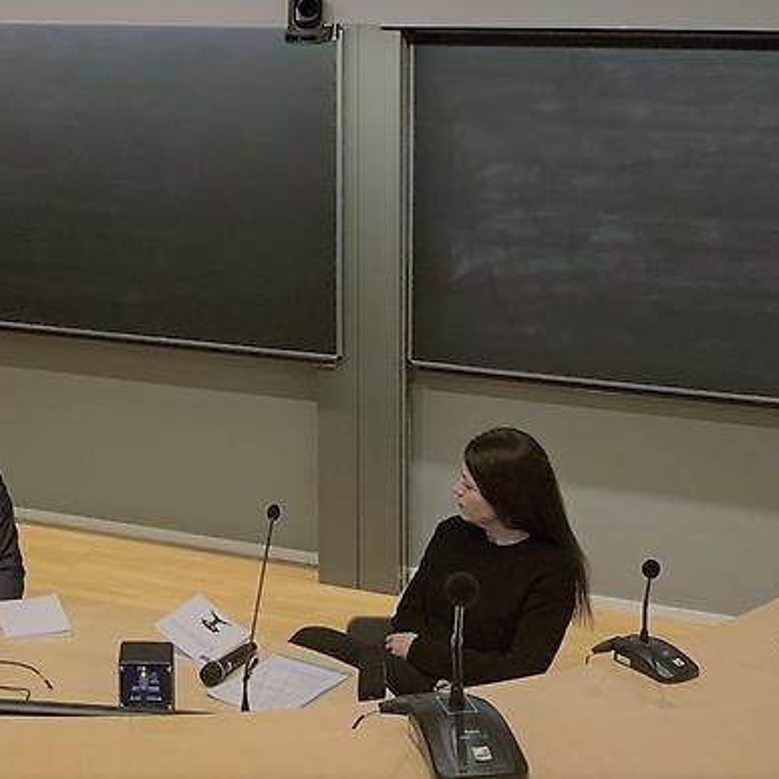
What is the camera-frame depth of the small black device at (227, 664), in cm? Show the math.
Opposite edges: (200, 679), (257, 649)
Actual size parallel to the image plane: about 14.9 cm
Size in pixels = sqrt((257 - 200)^2 + (679 - 649)^2) = 64 px
Focal length: about 1830 px
Depth = focal length * actual size / size in pixels = 1830 * 14.9 / 64 = 426.0 cm
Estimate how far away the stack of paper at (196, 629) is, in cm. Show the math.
Opposite edges: (179, 605), (226, 654)
Actual size parallel to the image plane: about 16.2 cm
Size in pixels = sqrt((226 - 179)^2 + (654 - 605)^2) = 68 px
Depth = focal length * actual size / size in pixels = 1830 * 16.2 / 68 = 436.0 cm
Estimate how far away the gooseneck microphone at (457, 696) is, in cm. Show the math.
Opposite edges: (462, 572), (462, 711)
Actual size parallel to the image plane: about 20.7 cm
Size in pixels = 711 - 572 = 139 px
Depth = focal length * actual size / size in pixels = 1830 * 20.7 / 139 = 272.5 cm
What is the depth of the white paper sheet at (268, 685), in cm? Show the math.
Opposite edges: (206, 689), (344, 682)
Actual size parallel to the image plane: about 31.5 cm
Size in pixels = sqrt((344 - 206)^2 + (689 - 682)^2) = 138 px
Depth = focal length * actual size / size in pixels = 1830 * 31.5 / 138 = 417.7 cm
